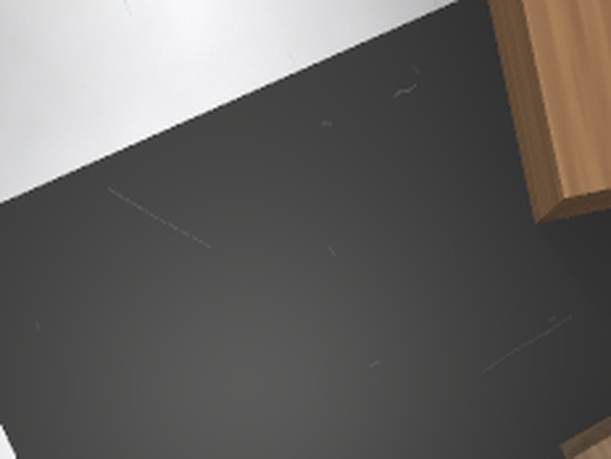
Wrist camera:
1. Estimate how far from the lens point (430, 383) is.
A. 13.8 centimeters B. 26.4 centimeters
B.
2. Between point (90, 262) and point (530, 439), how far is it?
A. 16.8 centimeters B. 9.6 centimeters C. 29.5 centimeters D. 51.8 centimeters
A.
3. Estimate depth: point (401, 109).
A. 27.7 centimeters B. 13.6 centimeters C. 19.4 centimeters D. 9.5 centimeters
A.
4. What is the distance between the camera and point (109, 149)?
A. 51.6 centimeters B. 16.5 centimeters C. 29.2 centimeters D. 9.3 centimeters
C.
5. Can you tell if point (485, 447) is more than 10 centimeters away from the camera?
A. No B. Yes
B.
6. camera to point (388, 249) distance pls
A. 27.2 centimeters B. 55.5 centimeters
A.
